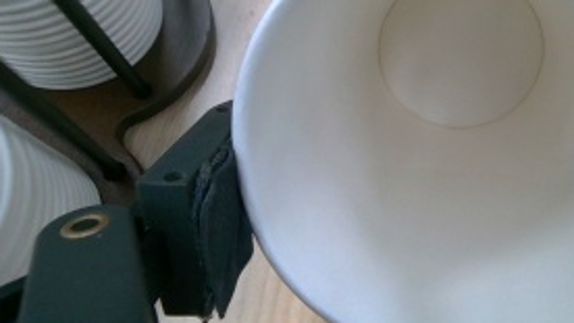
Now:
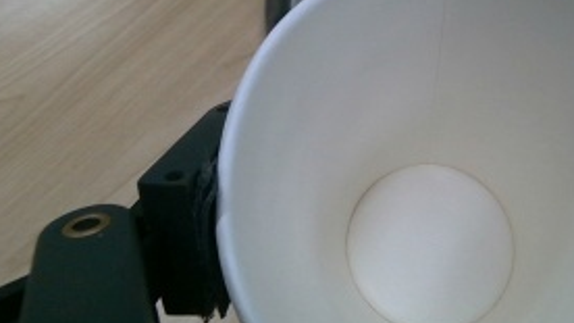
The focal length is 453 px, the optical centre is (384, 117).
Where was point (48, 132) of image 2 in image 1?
out of view
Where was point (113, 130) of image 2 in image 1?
out of view
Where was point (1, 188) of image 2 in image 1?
out of view
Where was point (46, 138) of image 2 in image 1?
out of view
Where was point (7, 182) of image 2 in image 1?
out of view
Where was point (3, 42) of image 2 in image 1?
out of view
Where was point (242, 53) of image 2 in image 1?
out of view
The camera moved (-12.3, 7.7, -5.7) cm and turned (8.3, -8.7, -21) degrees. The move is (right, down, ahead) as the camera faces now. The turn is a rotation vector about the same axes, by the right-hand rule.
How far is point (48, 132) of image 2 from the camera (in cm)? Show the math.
Match in image 1: out of view, so can't triangulate
Depth ≈ 19.4 cm
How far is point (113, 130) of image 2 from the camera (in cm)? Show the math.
Match in image 1: out of view, so can't triangulate
Depth ≈ 19.9 cm
